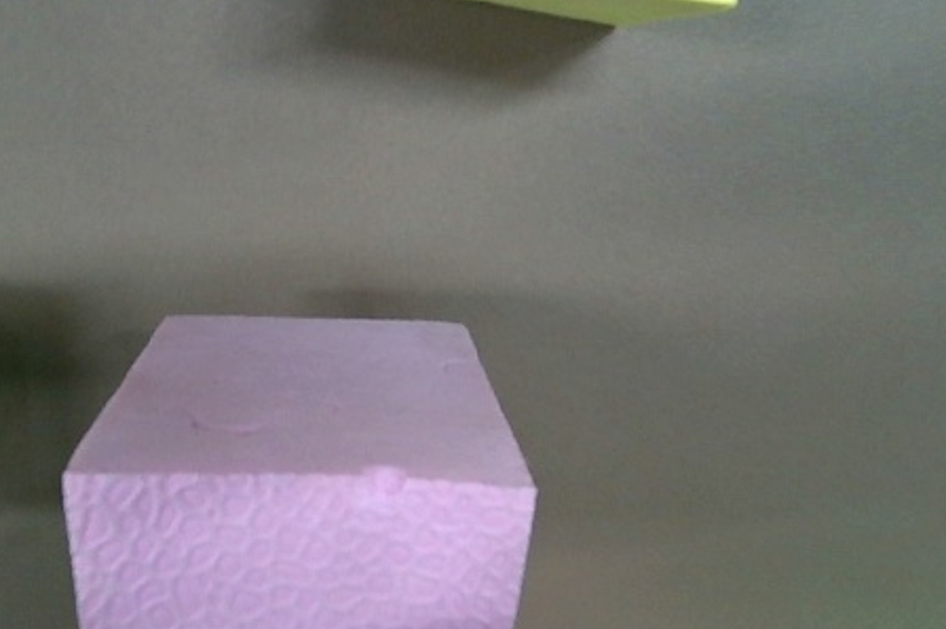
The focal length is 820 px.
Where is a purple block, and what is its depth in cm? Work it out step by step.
Location: (300, 497)
Edges: (74, 564), (522, 564)
Span in the image = 522 - 74 = 448 px
Actual span: about 5.8 cm
Depth = focal length * actual span / span in the image = 820 * 5.8 / 448 = 10.6 cm
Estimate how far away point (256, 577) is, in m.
0.105
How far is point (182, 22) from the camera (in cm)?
18.1
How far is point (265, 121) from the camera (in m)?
0.187
